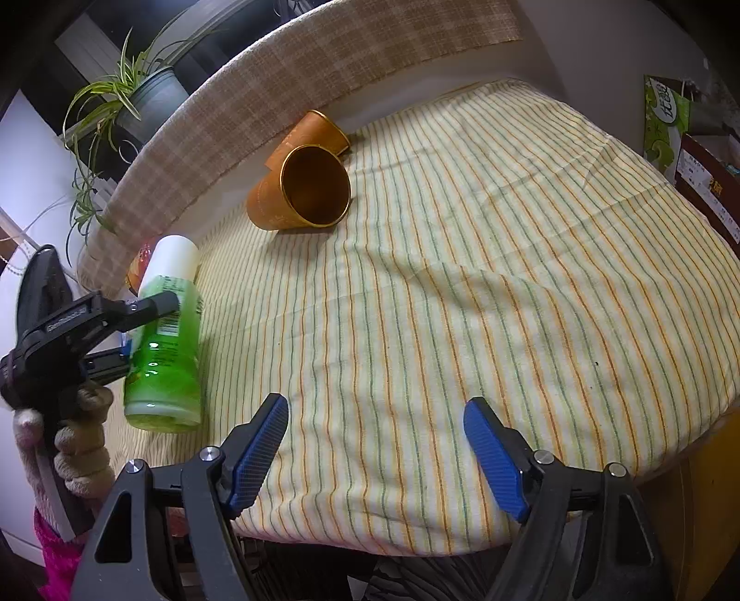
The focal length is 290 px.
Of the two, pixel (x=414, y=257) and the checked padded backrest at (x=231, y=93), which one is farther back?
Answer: the checked padded backrest at (x=231, y=93)
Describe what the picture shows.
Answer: A hand-held gripper holds a green bottle with a white cap at the left of a surface covered in striped cloth, with two orange-brown cups lying on their sides near the back.
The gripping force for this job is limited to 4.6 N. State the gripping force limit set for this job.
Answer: 4.6 N
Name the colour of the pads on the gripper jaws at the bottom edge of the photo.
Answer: Blue
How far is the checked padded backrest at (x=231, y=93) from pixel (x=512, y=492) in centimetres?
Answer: approximately 42.1 cm
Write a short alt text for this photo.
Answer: Gripper holding bottle beside tipped cups
